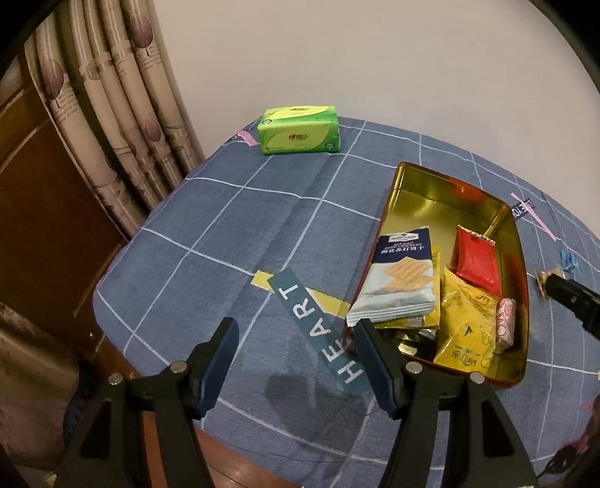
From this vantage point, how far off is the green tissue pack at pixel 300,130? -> 325mm
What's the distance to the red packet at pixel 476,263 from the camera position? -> 184mm
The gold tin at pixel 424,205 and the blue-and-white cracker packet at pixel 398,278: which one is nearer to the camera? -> The blue-and-white cracker packet
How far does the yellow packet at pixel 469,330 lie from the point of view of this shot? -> 134mm
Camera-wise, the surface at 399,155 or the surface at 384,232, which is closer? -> The surface at 384,232
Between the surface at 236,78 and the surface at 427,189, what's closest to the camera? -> The surface at 427,189
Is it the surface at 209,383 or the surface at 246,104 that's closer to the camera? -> The surface at 209,383
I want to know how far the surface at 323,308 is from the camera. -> 208mm
